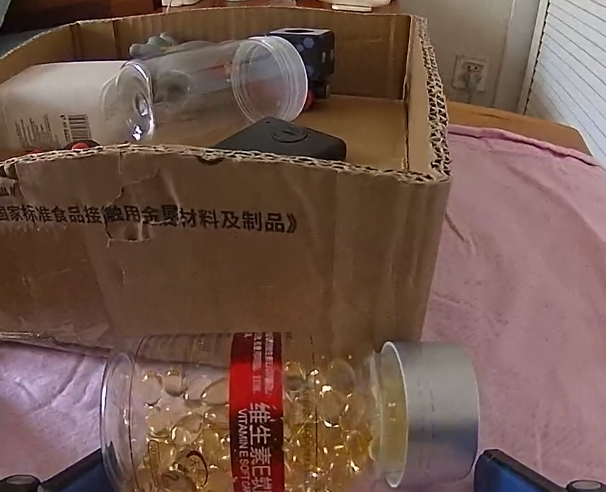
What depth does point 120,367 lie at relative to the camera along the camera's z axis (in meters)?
0.126

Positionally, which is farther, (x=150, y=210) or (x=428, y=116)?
(x=428, y=116)

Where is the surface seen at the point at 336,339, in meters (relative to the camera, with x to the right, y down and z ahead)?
(0.010, 0.027, 0.150)

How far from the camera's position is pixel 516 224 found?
0.829 feet

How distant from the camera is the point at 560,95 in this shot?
95.2 cm

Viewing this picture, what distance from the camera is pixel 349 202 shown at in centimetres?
12.5

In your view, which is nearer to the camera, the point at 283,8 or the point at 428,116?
the point at 428,116

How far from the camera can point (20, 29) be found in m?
1.029

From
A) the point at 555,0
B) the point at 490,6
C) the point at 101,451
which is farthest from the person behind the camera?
the point at 490,6

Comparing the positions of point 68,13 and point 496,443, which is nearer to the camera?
point 496,443

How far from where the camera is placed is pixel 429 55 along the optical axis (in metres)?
0.222

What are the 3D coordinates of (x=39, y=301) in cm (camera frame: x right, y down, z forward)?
(-8.9, 1.6, 16.2)

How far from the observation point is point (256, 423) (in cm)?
11.8

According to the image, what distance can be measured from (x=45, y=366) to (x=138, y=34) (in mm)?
265

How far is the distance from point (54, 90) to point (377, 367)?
0.775 ft

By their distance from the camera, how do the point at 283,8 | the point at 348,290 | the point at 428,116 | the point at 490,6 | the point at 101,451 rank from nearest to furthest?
1. the point at 101,451
2. the point at 348,290
3. the point at 428,116
4. the point at 283,8
5. the point at 490,6

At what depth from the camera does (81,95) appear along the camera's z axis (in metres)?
0.258

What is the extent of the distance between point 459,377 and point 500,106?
1278mm

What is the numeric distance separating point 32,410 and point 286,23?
28.3 centimetres

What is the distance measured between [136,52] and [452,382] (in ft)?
0.978

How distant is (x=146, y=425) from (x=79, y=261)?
2.28 inches

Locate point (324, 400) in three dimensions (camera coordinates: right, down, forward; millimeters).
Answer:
(5, 38, 125)

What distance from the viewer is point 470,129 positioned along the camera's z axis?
34.0cm
